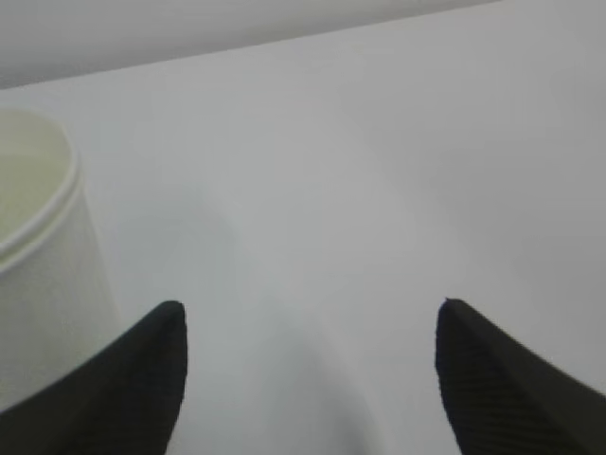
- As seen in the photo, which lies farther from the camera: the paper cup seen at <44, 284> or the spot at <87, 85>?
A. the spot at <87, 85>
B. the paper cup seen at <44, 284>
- A
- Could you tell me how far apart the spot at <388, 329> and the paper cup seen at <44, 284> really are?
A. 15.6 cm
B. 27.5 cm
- A
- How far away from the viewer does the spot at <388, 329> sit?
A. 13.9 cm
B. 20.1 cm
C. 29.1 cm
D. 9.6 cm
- B
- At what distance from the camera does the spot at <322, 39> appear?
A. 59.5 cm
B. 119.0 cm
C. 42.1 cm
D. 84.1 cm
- C
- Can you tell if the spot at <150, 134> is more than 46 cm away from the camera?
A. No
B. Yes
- A
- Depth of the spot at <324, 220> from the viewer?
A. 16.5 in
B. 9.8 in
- B
